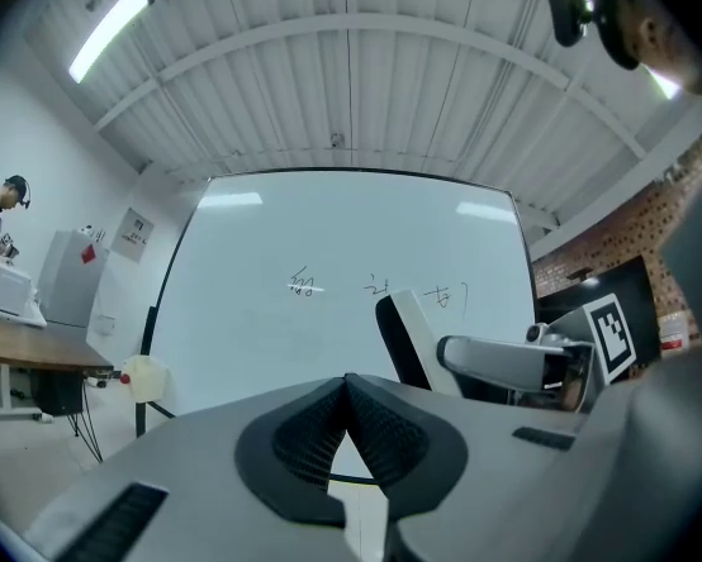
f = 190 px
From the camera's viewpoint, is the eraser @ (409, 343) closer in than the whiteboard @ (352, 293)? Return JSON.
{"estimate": true}

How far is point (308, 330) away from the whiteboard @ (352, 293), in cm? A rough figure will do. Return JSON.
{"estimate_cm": 14}

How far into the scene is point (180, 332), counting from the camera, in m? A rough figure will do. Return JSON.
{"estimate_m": 0.44}

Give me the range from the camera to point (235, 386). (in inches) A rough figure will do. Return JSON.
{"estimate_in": 16}

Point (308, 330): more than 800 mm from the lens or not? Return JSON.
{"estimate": false}

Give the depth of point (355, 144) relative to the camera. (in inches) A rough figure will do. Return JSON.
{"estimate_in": 63}

